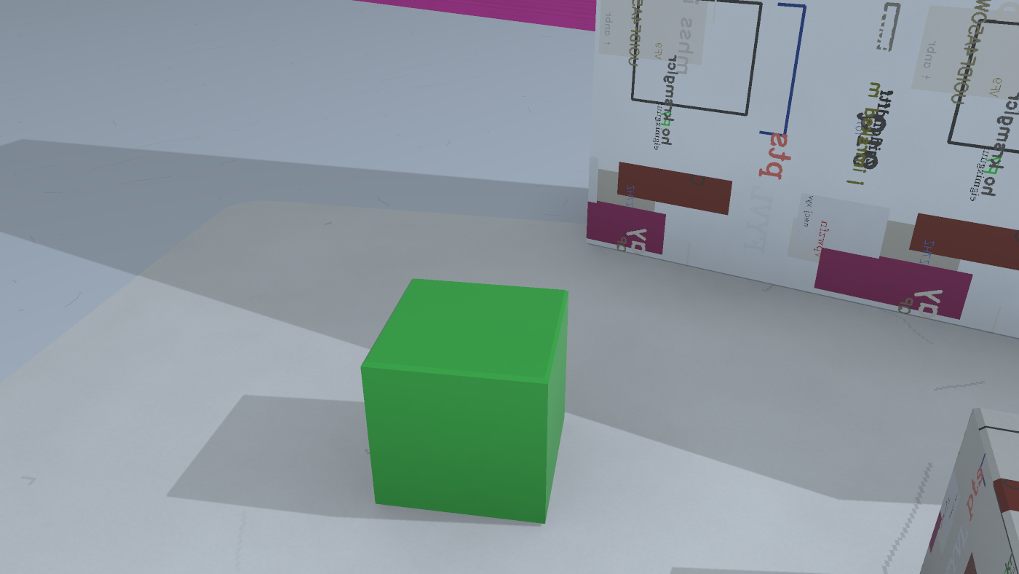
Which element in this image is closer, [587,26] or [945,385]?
[945,385]

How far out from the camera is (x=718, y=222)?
256 millimetres

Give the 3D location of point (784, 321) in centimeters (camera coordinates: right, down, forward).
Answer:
(7.9, 1.0, 23.7)

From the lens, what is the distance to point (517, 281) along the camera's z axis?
259mm

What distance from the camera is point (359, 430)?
7.64 inches

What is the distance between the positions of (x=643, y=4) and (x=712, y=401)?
116mm

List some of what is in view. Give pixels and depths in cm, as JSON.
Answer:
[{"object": "cube", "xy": [468, 399], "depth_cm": 15.5}]

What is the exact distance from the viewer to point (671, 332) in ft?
0.761

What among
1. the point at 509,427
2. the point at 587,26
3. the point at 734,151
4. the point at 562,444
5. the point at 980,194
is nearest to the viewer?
the point at 509,427

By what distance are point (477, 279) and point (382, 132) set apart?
0.160 meters

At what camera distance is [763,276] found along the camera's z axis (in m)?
0.256

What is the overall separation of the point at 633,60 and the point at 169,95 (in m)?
0.308

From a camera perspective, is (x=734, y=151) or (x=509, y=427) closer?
(x=509, y=427)

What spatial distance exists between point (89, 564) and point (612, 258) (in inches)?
6.87

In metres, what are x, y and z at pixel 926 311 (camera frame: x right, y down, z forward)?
(0.119, 0.007, 0.236)

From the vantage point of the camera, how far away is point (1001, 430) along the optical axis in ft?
0.425

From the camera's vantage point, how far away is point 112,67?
51.3 centimetres

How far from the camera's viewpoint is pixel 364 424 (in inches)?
7.72
